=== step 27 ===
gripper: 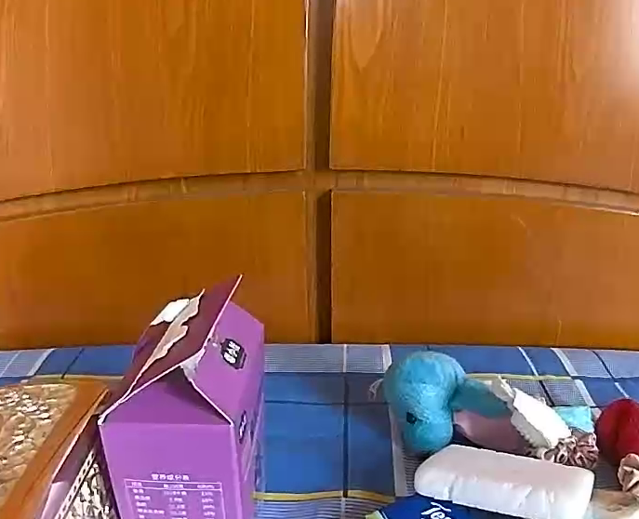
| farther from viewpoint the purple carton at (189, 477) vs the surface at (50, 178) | The surface at (50, 178). |
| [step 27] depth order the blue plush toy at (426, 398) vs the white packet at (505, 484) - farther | The blue plush toy. |
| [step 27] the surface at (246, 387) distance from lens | 25.5cm. |
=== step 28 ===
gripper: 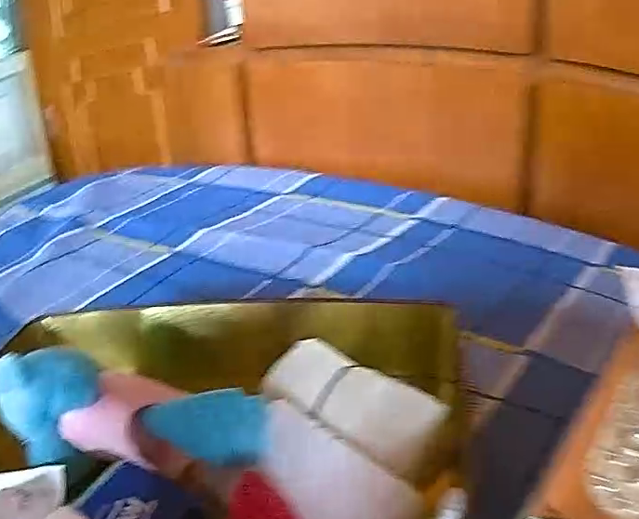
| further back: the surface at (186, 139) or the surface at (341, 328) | The surface at (186, 139). |
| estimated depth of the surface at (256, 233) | 55.6cm. |
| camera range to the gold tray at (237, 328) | 33.7cm. |
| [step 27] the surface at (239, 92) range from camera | 51.1cm. |
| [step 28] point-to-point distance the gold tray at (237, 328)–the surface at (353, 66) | 40.5cm. |
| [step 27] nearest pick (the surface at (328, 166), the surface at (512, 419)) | The surface at (512, 419). |
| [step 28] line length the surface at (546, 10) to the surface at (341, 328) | 36.8cm. |
